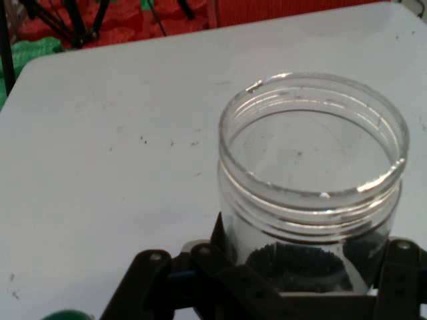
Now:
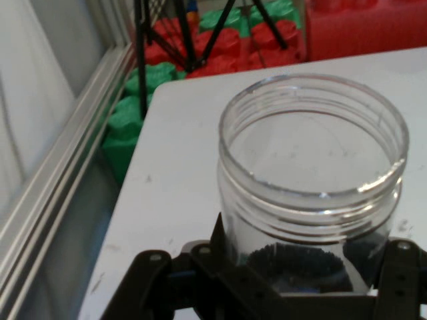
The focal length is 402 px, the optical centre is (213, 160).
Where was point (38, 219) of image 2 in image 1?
out of view
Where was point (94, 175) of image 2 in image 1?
out of view
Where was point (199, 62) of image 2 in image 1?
[90, 34]
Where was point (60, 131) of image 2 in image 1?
out of view
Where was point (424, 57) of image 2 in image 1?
[346, 16]
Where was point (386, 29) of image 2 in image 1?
out of view
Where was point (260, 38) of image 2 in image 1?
[164, 8]
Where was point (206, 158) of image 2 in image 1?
[83, 148]
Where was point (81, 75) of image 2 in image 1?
out of view
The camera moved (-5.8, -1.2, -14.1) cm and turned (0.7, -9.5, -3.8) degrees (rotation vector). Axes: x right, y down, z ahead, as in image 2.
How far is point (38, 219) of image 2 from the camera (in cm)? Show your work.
Same point in image 1: out of view, so can't triangulate
Depth ≈ 60.4 cm
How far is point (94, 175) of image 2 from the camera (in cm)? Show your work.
Same point in image 1: out of view, so can't triangulate
Depth ≈ 99.7 cm
